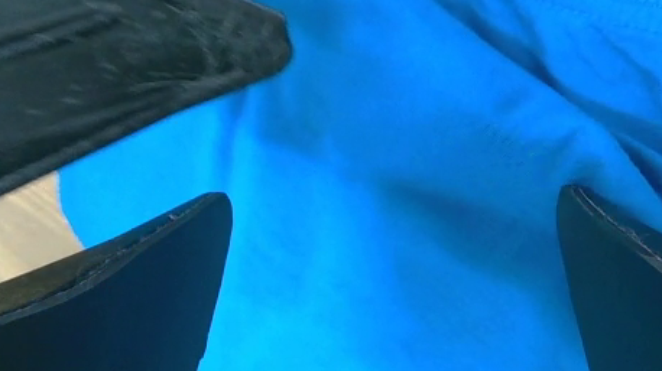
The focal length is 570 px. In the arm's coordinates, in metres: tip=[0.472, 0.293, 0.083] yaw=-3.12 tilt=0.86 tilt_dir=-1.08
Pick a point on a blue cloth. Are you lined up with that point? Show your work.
Blue cloth: pixel (497, 55)
Going straight down, the gripper lands at: (438, 180)
Gap right in the image ≈ 0.020 m
Gap up in the image ≈ 0.037 m
Image right, in the arm's axes = (cos(yaw), sin(yaw)) = (cos(-3.12), sin(-3.12)) = (-1.000, -0.022)
Image up, in the arm's axes = (-sin(yaw), cos(yaw)) = (0.022, -1.000)
Move = gap right · image right + gap up · image up = 0.020 · (-1.000, -0.022) + 0.037 · (0.022, -1.000) = (-0.019, -0.037) m
Target = tip + move = (0.472, 0.293) + (-0.019, -0.037) = (0.453, 0.256) m
Distance to move = √((-0.019)² + (-0.037)²) = 0.042 m
Lined up (within 0.02 m)? 0.042 ≥ 0.02, so no
